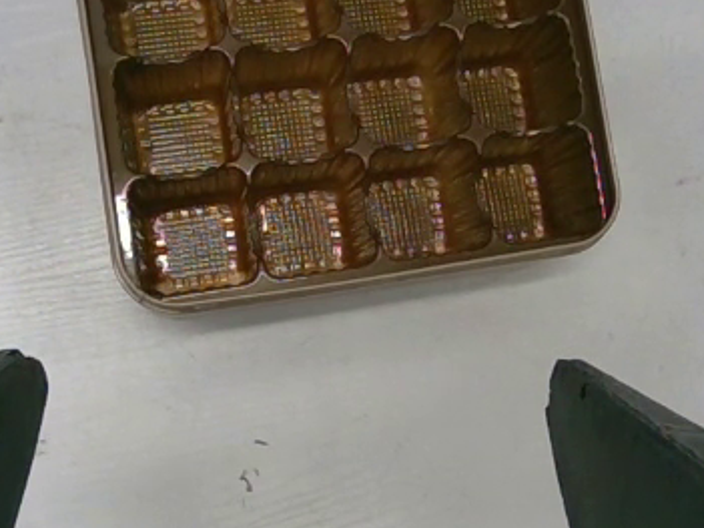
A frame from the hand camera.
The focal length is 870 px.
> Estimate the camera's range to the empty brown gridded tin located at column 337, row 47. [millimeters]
342 millimeters
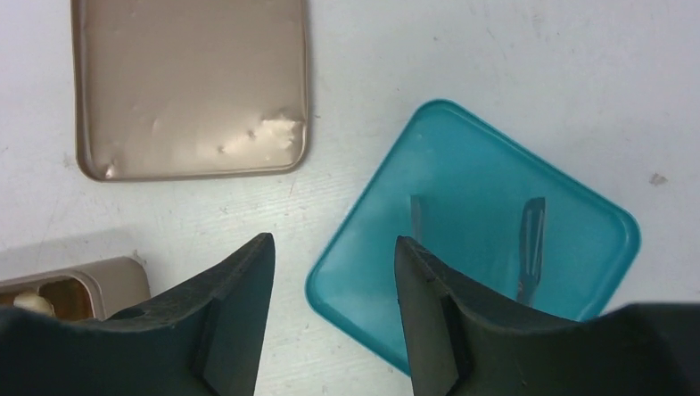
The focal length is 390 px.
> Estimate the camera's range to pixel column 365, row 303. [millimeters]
293 millimeters
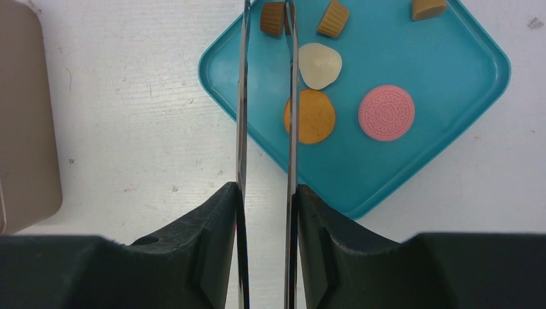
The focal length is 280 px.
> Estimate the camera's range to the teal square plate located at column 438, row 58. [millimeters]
222 millimeters
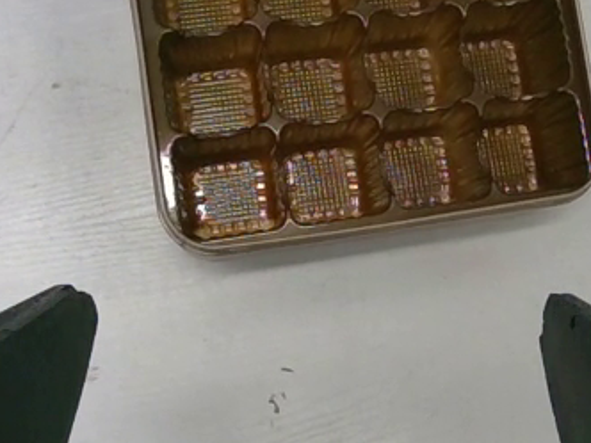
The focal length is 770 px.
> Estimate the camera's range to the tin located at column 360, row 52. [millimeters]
346 millimeters
